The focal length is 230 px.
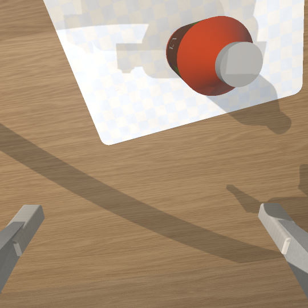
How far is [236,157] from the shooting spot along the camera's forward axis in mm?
427

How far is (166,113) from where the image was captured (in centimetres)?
38.1

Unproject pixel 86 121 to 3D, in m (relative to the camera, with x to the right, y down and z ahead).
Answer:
(-0.112, -0.054, 0.383)

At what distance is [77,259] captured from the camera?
529mm

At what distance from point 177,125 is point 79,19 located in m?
0.21

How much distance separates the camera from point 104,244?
0.51m

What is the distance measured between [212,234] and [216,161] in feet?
0.61

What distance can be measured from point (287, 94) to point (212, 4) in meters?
0.18

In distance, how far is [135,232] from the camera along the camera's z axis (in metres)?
0.50

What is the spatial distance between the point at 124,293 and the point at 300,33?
173.0 cm

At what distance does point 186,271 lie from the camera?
1506 millimetres

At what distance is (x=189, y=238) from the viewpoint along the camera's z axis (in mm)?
514

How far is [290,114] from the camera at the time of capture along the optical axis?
39.4cm

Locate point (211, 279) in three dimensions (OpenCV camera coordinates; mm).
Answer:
(387, 848, 1556)

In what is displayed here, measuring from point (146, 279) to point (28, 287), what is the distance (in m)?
1.11

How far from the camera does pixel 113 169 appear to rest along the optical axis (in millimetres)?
426

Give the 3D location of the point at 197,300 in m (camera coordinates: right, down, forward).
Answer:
(0.313, 1.049, 1.653)
